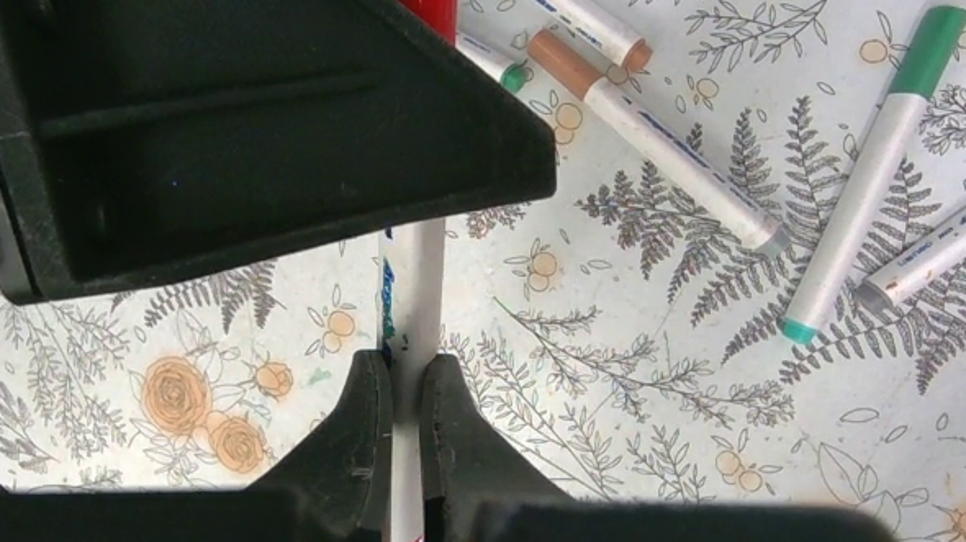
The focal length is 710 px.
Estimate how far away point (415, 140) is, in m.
0.116
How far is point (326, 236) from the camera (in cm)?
11.4
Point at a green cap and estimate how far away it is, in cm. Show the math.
Location: (932, 49)
Edges: (912, 91), (950, 6)
Span in the image = √((950 - 912)² + (91 - 6)²) = 93 px
Actual span ≈ 3.0 cm
Distance from the camera = focal length × actual span / span in the image = 710 × 3.0 / 93 = 22.9 cm
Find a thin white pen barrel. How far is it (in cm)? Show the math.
Location: (902, 107)
Edges: (801, 323), (910, 94)
Span in the image = √((910 - 801)² + (323 - 94)²) = 254 px
Actual span ≈ 8.6 cm
Distance from the camera = focal length × actual span / span in the image = 710 × 8.6 / 254 = 24.0 cm
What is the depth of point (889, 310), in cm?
25.4
